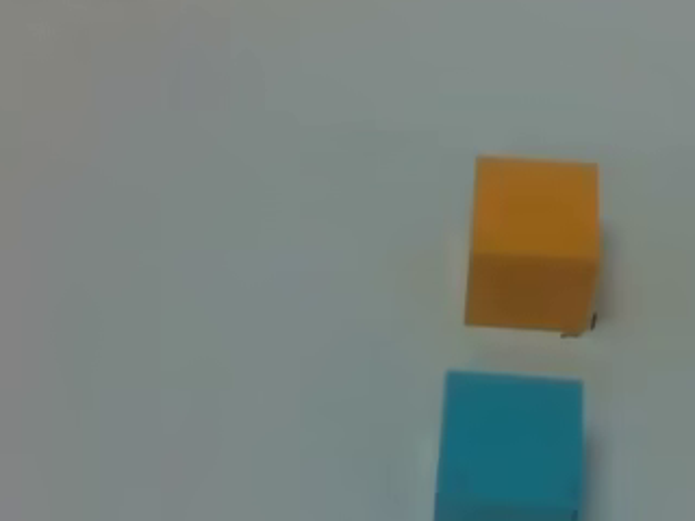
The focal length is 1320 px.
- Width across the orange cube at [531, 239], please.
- Around 4.0 cm
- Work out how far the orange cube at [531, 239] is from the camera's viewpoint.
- Around 41.1 cm
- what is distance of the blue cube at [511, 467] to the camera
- Around 36.6 cm
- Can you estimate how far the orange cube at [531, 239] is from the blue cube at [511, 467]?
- Around 8.1 cm
